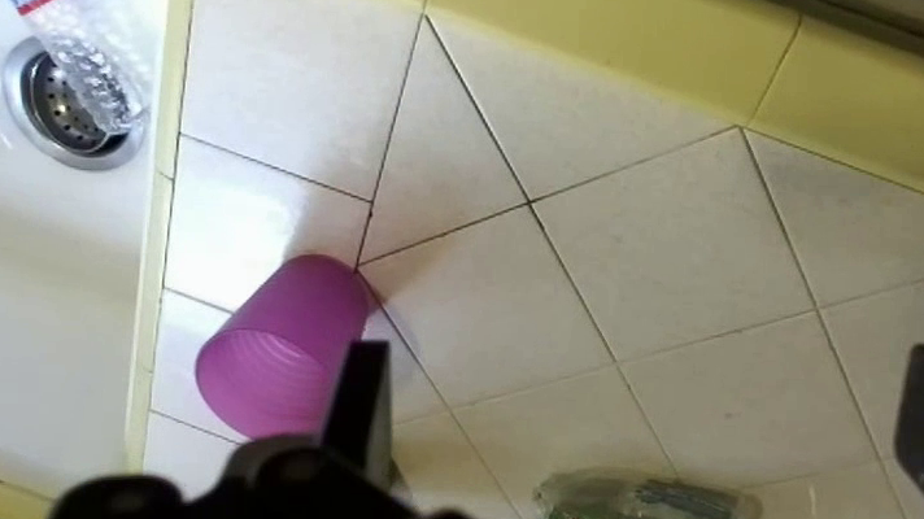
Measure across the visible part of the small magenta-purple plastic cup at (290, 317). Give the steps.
True span ≈ 10.0 cm
Edge pixels: (241, 432), (317, 256)
Apparent span = √((317 − 241)² + (432 − 256)²) = 192 px
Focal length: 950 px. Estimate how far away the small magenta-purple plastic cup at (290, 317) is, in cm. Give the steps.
Distance from the camera = focal length × true span ÷ apparent span = 950 × 10.0 ÷ 192 = 49.5 cm
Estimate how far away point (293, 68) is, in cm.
46.1
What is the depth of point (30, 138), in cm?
74.7
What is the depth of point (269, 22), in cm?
45.0
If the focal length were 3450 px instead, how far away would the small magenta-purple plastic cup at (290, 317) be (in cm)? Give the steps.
Distance from the camera = focal length × true span ÷ apparent span = 3450 × 10.0 ÷ 192 = 179.7 cm
